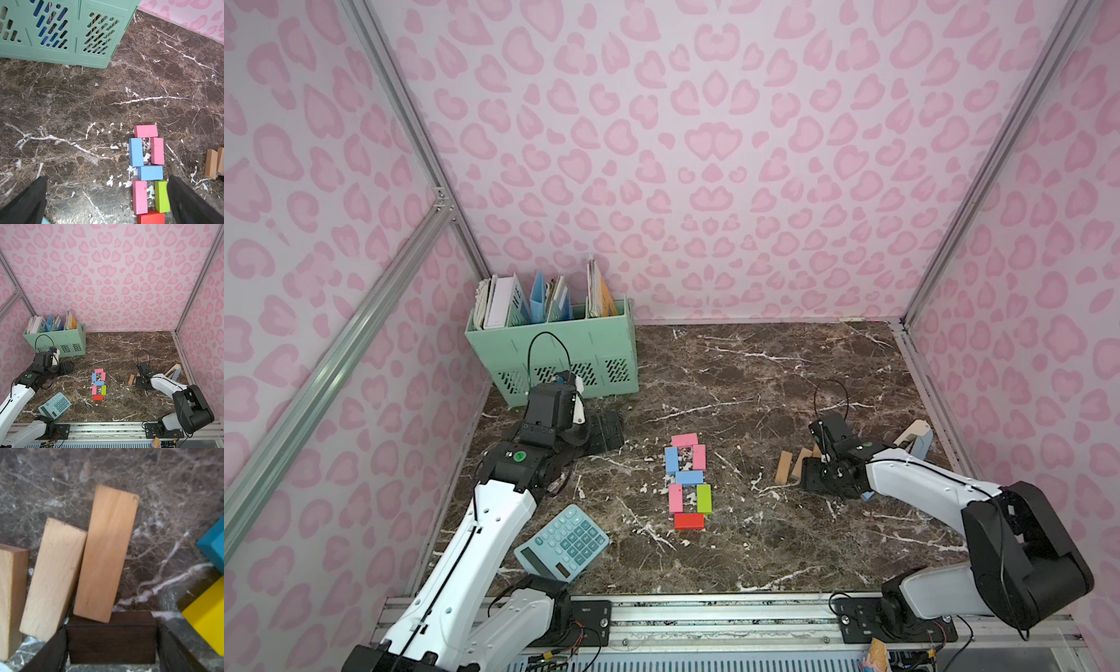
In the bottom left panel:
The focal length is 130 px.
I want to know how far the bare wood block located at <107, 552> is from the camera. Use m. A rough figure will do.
0.07 m.
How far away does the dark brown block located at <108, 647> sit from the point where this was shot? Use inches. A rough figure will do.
3 in.
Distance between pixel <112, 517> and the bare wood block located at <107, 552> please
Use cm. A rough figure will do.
2 cm.
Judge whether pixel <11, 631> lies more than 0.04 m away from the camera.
Yes.
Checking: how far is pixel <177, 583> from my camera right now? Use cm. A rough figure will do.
9 cm.
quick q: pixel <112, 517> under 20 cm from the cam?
Yes.
